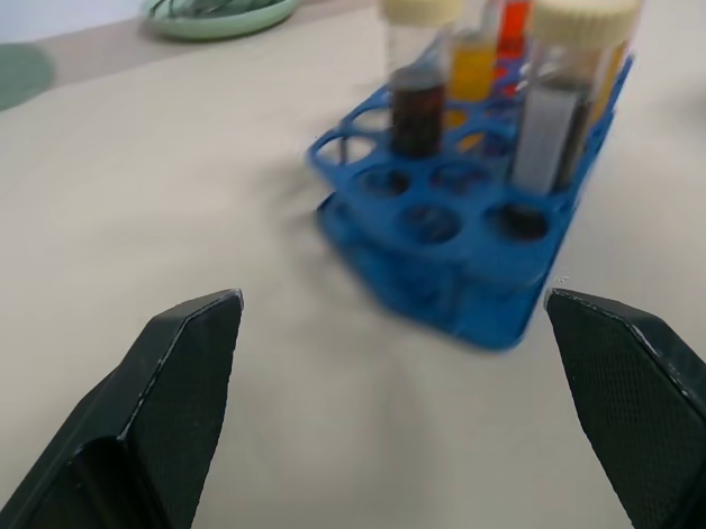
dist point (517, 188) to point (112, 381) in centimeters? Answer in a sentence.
It's about 17.6cm.

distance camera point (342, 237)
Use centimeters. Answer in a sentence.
I'd estimate 23.0cm.

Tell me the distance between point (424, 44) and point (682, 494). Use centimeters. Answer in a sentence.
I'd say 17.7cm.

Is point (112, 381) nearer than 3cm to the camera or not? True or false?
False.

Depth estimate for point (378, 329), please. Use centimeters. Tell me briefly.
19.8cm.

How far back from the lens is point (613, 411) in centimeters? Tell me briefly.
Somewhere near 7.6cm.

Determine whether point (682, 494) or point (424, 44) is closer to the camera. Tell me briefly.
Point (682, 494).

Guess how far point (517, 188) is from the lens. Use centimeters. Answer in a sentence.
That's 19.4cm.

